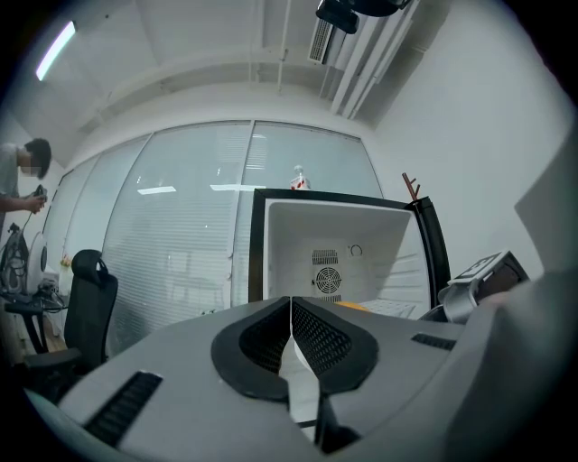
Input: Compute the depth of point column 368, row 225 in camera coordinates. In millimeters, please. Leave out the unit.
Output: 339
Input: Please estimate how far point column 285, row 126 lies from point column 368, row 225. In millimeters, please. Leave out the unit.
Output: 1176
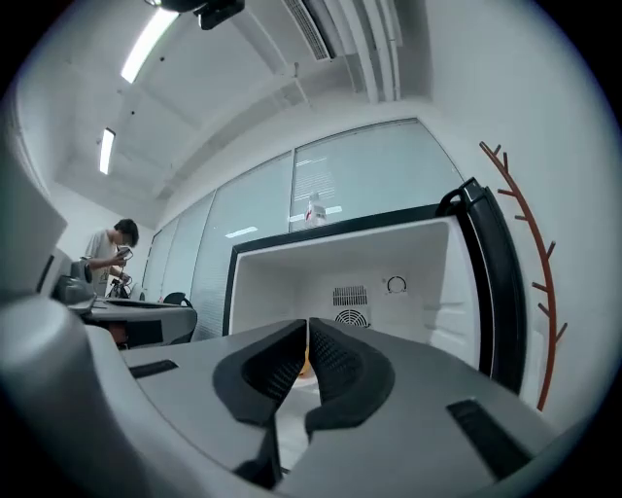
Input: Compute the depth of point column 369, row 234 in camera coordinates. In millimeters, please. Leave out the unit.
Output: 186
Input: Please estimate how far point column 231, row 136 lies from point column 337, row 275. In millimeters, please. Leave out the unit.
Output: 2604
